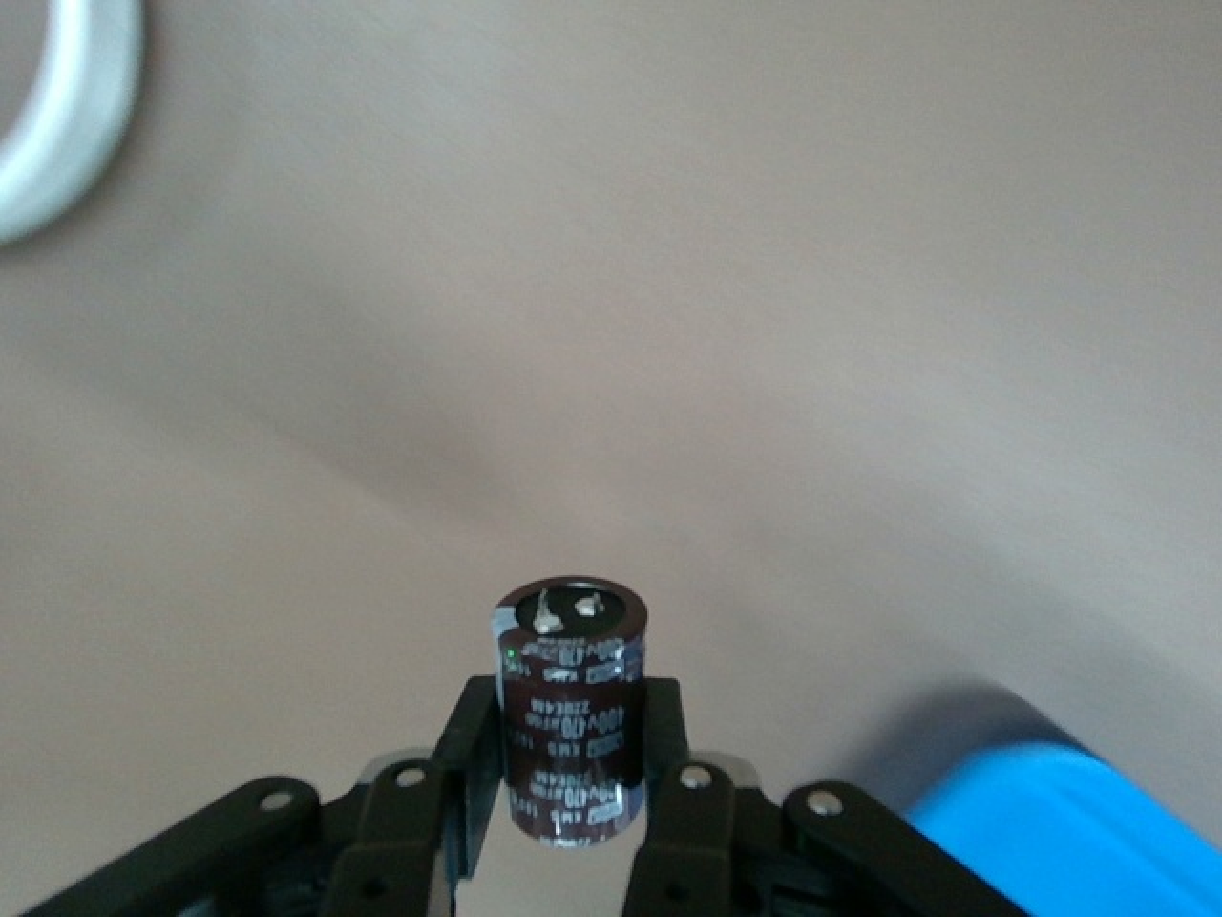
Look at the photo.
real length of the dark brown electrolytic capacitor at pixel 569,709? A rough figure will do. 52 mm
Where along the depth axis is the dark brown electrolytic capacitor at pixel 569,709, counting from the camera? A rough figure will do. 134 mm
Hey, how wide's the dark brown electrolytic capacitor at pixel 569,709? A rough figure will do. 28 mm
